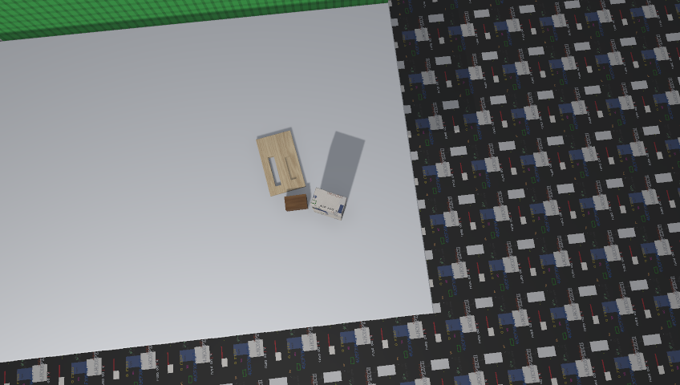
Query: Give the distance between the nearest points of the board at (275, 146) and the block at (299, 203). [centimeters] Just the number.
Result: 1.3
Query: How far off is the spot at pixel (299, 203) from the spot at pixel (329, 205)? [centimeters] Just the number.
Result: 11.0
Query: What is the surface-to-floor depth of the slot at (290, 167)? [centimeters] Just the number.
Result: 0.4
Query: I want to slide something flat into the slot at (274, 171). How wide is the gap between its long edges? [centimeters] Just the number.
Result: 1.3
